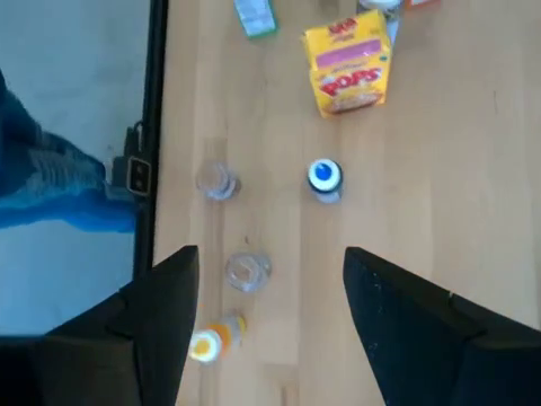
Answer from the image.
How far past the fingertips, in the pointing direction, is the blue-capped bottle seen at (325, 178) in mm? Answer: Around 222 millimetres forward.
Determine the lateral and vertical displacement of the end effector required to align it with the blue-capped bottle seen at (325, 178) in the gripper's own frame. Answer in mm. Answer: Move the gripper 66 millimetres to the right and 42 millimetres down.
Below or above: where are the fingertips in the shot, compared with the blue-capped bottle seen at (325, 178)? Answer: The fingertips appear below the blue-capped bottle seen at (325, 178) in the shot.
